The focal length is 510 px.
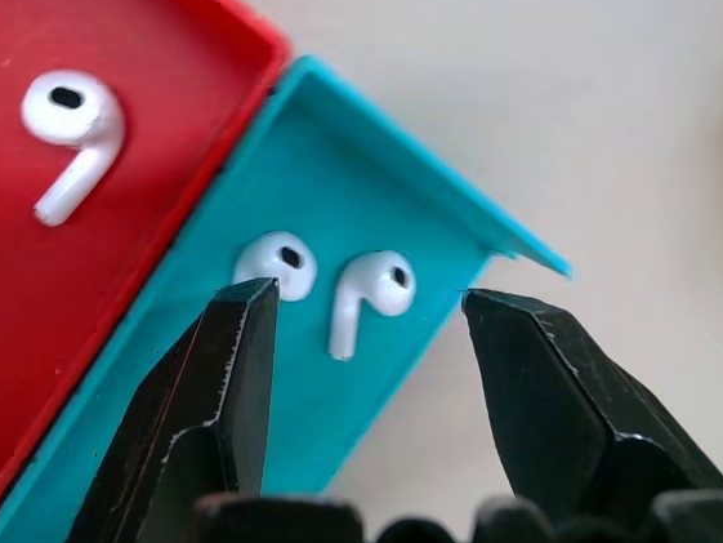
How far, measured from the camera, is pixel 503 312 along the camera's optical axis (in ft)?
0.29

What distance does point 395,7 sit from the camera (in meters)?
0.12

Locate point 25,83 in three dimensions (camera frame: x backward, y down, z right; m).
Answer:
(-0.099, -0.038, -0.068)

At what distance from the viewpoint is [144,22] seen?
0.10 metres

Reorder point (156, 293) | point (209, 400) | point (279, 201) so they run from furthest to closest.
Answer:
point (279, 201) → point (156, 293) → point (209, 400)

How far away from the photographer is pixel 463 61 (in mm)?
124

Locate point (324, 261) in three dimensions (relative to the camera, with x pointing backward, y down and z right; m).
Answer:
(-0.131, -0.003, -0.010)

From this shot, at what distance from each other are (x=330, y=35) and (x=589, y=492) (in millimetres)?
101

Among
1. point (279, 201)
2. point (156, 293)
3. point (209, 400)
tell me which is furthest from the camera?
point (279, 201)

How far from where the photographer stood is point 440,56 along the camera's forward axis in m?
0.12

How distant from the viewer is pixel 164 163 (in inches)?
4.30

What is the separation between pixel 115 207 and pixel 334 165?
0.167 feet

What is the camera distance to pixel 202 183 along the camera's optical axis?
8.7 centimetres

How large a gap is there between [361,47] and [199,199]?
0.184 feet

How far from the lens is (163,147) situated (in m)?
0.11

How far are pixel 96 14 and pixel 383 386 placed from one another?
110 millimetres

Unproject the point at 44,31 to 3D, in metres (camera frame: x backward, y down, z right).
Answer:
(-0.097, -0.048, -0.063)

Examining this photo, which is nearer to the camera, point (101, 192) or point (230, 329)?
point (230, 329)

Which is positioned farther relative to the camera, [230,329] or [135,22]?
[135,22]

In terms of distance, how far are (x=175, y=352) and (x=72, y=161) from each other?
5.8 cm

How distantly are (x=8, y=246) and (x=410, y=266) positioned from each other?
9.5cm

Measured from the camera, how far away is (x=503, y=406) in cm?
9.0
